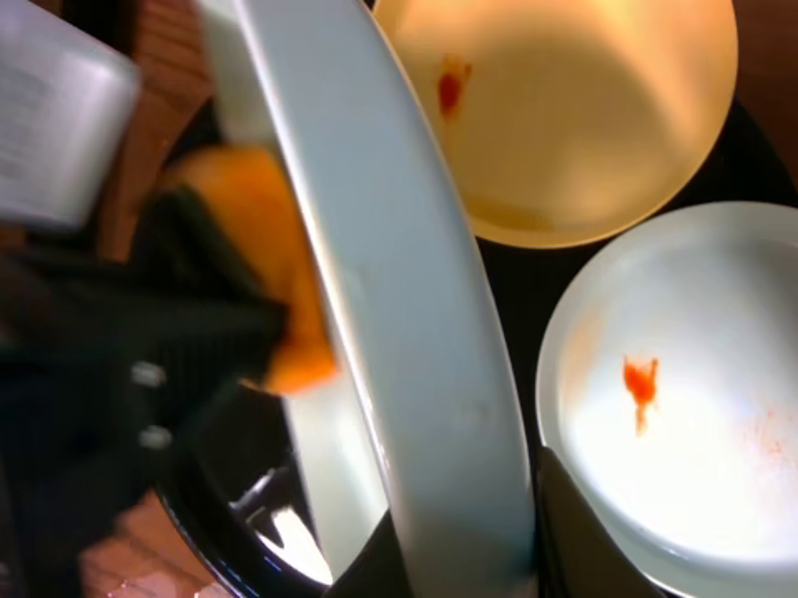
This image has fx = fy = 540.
Along the image's vertical axis, the round tray at (211, 479) is displaced from the yellow plate at (577, 88) in this direction: down.
Which way the round tray at (211, 479) moves to reach the yellow plate at (577, 88), left or right in the image: right.
